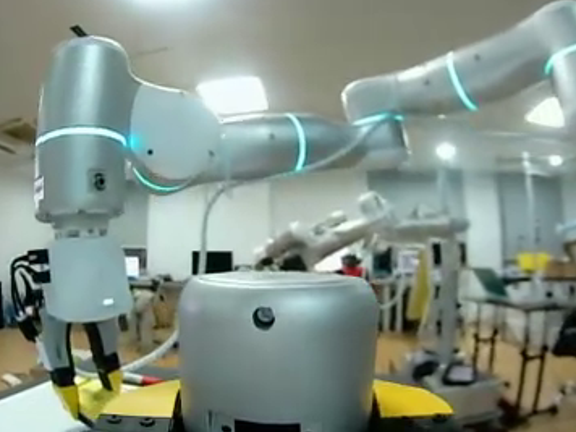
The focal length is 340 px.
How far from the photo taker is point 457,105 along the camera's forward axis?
1.552 feet

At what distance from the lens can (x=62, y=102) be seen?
0.850ft

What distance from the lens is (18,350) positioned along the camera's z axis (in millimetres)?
2675

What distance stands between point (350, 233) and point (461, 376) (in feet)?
3.512

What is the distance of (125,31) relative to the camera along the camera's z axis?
6.751 ft

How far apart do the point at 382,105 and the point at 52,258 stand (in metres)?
0.523

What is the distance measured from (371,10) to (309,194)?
3409mm

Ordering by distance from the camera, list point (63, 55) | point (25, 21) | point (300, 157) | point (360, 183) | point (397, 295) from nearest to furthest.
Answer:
1. point (63, 55)
2. point (300, 157)
3. point (25, 21)
4. point (397, 295)
5. point (360, 183)

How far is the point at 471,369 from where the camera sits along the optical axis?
1656mm

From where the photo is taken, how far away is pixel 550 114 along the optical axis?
3.050m

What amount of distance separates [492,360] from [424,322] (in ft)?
2.702

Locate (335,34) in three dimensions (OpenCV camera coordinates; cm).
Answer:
(36.2, -137.8, 232.8)

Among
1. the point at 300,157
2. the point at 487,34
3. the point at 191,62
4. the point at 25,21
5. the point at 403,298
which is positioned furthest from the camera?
the point at 403,298

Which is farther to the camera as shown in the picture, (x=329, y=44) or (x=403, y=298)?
(x=403, y=298)

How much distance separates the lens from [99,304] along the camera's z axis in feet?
0.886

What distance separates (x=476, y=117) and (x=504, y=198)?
1.977m

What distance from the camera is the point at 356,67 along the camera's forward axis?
2762 millimetres

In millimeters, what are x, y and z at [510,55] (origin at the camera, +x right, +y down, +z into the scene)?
(309, -229, 367)

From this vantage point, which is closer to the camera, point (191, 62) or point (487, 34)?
point (487, 34)

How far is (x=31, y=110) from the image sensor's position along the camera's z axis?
9.297ft

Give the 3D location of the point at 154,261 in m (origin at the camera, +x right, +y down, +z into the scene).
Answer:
(-2.144, 0.712, 5.191)

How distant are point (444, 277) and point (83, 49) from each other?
210.8 cm

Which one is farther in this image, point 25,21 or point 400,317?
point 400,317
